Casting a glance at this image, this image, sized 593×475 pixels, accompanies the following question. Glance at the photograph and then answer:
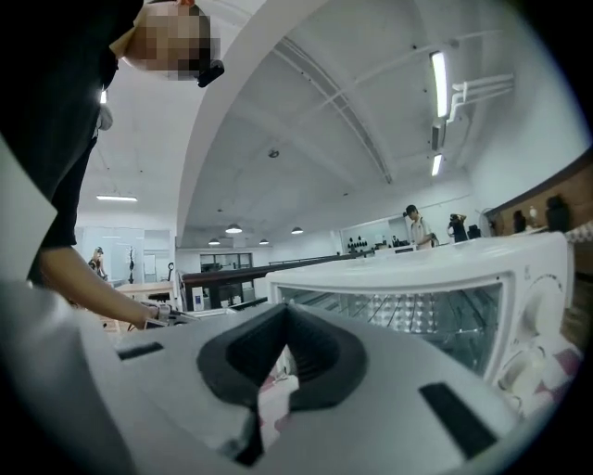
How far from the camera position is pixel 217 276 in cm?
76.0

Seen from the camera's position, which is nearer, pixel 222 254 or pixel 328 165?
pixel 328 165

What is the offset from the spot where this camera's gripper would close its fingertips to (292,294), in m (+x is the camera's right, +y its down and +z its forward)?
(0.012, 0.068, 0.174)

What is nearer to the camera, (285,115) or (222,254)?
(285,115)

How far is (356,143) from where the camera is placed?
2.87m

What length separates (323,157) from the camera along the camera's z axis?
3386 millimetres

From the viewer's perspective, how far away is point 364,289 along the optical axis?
5.52 inches

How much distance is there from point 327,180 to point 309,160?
1334 millimetres

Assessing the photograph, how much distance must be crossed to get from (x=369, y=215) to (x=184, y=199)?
223.80 inches

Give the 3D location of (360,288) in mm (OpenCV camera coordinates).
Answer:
(80, 59, 143)

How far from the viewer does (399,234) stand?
15.333ft

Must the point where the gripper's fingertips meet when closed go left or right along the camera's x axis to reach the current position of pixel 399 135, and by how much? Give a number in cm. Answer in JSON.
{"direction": "right", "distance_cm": 260.9}

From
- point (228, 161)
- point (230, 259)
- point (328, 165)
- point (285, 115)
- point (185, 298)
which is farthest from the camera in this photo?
point (230, 259)

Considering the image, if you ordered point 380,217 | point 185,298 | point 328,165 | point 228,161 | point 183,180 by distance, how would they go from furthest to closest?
point 380,217 > point 328,165 > point 228,161 > point 183,180 > point 185,298

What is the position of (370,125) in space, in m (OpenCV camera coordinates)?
(1.662, -2.298, 2.206)

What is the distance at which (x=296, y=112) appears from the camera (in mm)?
2074

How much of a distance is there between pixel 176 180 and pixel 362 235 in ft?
22.57

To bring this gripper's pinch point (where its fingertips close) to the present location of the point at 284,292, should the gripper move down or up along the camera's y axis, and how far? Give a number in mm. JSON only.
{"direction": "down", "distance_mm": 60}

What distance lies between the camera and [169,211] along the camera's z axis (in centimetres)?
412.9

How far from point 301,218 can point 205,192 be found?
4.13m

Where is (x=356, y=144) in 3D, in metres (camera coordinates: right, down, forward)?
(1.643, -2.289, 2.899)

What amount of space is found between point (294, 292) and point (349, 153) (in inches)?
161.62

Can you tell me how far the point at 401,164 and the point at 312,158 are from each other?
2.96 meters

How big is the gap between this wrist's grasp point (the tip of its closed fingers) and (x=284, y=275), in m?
0.14

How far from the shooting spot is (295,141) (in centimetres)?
279.9

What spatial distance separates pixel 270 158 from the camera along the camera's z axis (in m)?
3.27

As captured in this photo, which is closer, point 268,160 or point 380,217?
point 268,160
